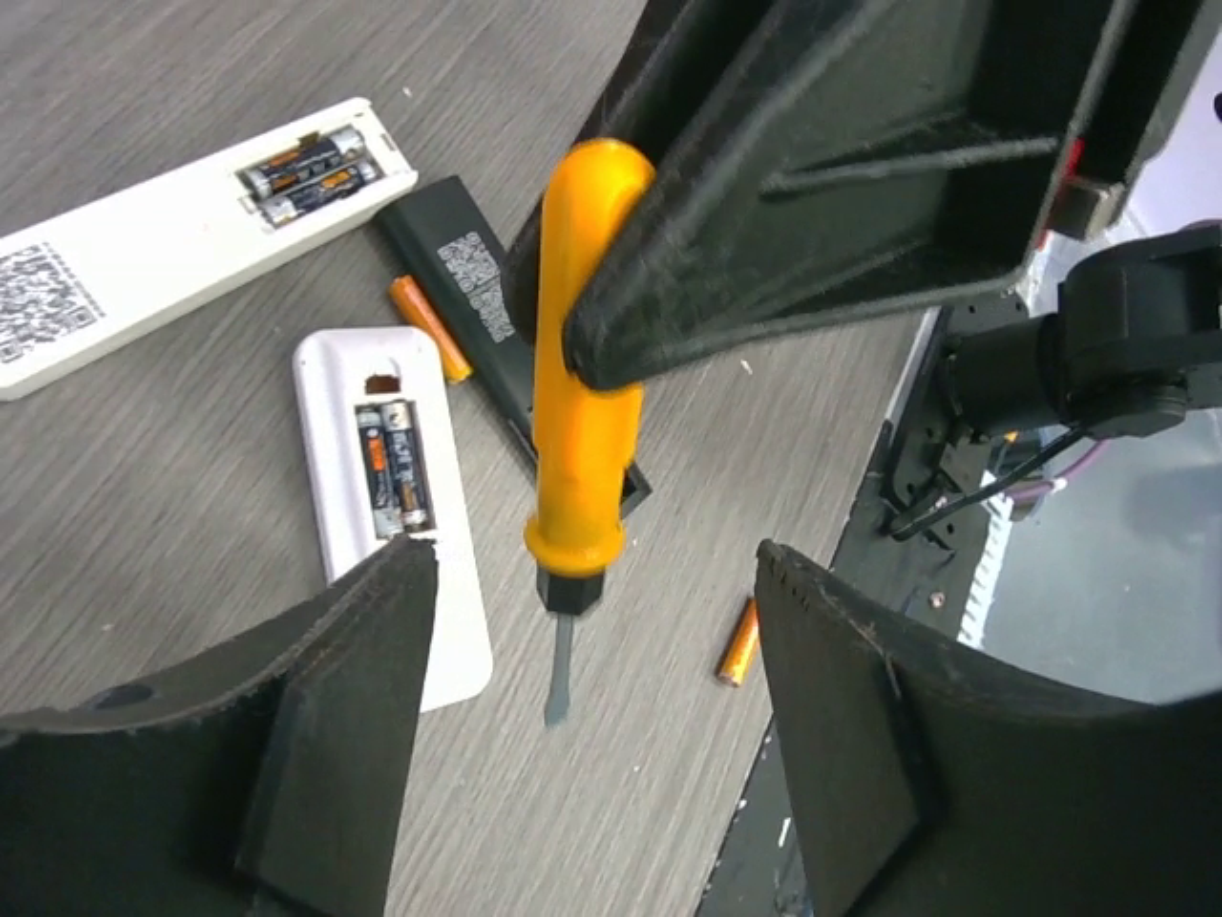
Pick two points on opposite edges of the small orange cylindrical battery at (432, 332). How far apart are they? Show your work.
Physical size ≈ 4.3 cm
Edges: (395, 280), (464, 378)
Size in pixels = √((464 − 395)² + (378 − 280)²) = 120 px
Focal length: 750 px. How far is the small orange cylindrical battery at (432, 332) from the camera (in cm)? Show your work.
Depth = focal length × physical size / size in pixels = 750 × 4.3 / 120 = 26.9 cm
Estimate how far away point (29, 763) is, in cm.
4.5
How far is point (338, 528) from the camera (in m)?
0.242
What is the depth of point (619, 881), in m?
0.297
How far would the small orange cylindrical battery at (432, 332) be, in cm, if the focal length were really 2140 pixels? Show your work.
Depth = focal length × physical size / size in pixels = 2140 × 4.3 / 120 = 76.7 cm
